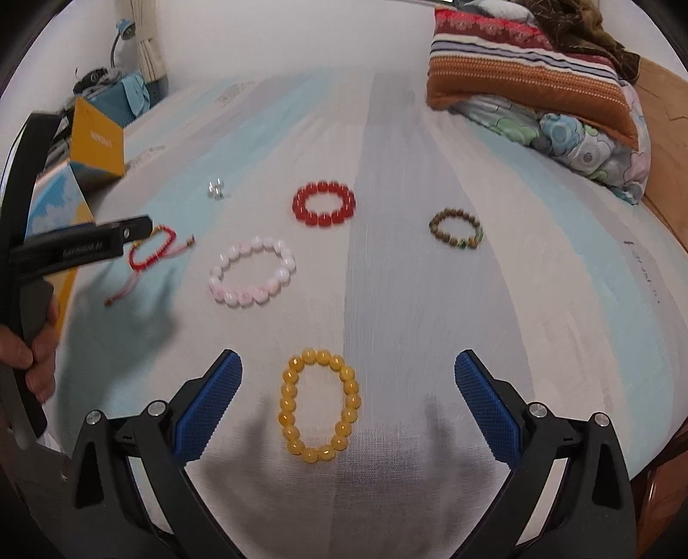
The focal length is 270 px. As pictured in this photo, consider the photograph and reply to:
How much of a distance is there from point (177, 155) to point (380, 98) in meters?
0.588

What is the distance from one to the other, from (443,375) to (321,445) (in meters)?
0.093

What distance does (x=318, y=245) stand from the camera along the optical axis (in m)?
0.237

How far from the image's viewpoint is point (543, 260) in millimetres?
241

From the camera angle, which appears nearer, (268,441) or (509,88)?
(268,441)

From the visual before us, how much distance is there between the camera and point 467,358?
103 millimetres

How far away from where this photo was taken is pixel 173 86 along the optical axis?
84.3 centimetres

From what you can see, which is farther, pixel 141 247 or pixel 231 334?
pixel 141 247

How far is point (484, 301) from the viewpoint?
0.675ft

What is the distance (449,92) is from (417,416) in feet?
2.692

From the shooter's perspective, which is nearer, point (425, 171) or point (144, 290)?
point (144, 290)

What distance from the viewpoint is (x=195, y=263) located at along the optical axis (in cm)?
21.6

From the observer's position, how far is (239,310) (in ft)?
0.622

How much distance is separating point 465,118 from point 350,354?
0.779 metres

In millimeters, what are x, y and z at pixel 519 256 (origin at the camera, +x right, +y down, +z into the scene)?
(180, -25, 242)

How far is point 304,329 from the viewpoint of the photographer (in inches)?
7.26

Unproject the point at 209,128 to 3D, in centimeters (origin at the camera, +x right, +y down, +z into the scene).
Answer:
(-36.1, -38.5, 51.9)

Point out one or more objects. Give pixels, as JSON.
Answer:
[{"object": "yellow bead bracelet", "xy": [320, 406]}, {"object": "red bead bracelet", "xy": [324, 204]}, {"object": "pink bead bracelet", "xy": [252, 271]}, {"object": "brown bead bracelet", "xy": [456, 228]}, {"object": "red cord bracelet", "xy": [152, 251]}]
